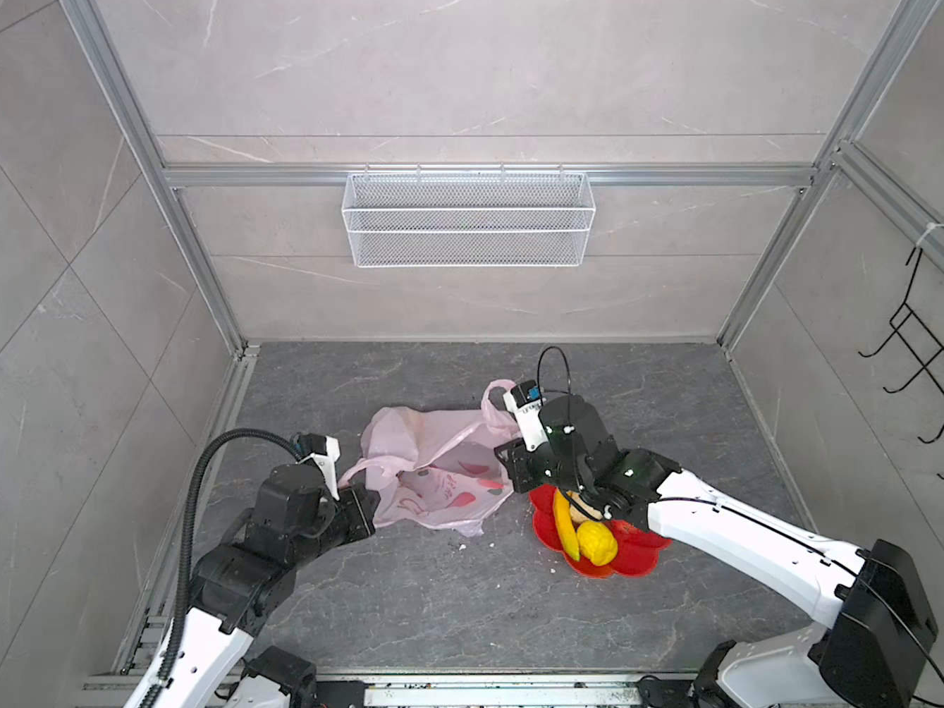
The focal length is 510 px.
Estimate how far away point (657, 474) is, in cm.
56.9
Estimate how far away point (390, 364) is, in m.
1.189
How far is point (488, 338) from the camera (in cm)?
126.9
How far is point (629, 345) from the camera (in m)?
1.232
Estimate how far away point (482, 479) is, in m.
0.830
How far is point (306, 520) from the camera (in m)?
0.553
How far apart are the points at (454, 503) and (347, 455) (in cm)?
27.1
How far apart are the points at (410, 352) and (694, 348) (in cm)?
67.8
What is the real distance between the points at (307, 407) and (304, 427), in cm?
5.3
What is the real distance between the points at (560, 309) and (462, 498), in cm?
56.0
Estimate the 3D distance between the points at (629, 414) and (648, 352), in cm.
20.3
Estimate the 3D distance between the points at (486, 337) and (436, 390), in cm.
22.1
